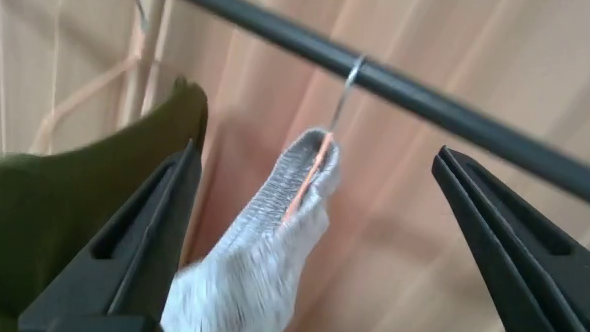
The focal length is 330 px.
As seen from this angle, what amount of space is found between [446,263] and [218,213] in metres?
0.419

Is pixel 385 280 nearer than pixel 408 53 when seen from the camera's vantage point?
No

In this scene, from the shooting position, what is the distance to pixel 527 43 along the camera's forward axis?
15.38 inches

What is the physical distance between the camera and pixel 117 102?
22.30 inches

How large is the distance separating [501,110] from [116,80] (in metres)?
0.591

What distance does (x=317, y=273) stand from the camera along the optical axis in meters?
0.624

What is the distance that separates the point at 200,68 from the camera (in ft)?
1.668

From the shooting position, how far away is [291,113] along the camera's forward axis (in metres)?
0.501

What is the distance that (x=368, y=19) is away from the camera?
0.421 meters

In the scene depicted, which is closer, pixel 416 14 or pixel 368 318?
pixel 416 14

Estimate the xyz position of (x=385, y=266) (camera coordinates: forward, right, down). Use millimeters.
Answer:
(578, 163, 181)

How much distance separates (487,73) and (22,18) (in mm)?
717

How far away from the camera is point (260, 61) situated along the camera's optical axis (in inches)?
18.85

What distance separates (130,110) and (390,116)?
0.445 m

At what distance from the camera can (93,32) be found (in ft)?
1.688

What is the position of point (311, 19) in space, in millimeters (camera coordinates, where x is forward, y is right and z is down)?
(435, 22, -196)

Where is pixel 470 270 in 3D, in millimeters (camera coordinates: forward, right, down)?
(542, 298, 177)

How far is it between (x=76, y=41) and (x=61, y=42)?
0.099 feet

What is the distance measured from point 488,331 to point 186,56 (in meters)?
0.715

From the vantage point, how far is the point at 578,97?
1.312 ft
